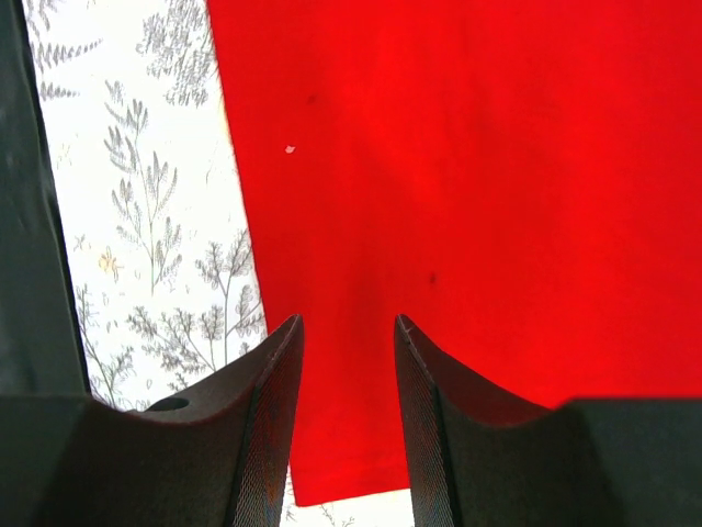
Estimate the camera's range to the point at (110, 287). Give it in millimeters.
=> It's roughly 227 mm from the lens.
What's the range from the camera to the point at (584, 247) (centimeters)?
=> Maybe 21.8 cm.
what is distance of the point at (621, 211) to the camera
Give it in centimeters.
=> Approximately 21.6 cm.
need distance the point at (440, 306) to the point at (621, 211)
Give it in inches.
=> Looks like 4.0 in.
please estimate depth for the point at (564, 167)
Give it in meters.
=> Estimated at 0.213 m.
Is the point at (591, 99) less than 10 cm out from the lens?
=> no
